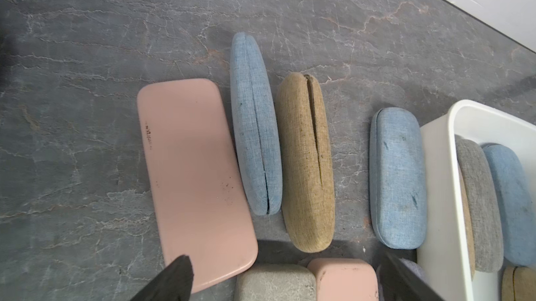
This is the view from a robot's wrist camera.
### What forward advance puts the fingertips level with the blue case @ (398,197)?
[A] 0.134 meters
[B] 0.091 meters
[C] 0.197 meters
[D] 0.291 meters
[A]

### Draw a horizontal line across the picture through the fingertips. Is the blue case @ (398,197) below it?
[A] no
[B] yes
[A]

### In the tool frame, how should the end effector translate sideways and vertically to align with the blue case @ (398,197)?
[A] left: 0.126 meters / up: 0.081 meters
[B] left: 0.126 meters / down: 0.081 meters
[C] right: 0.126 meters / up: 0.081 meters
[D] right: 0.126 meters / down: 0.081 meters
[D]

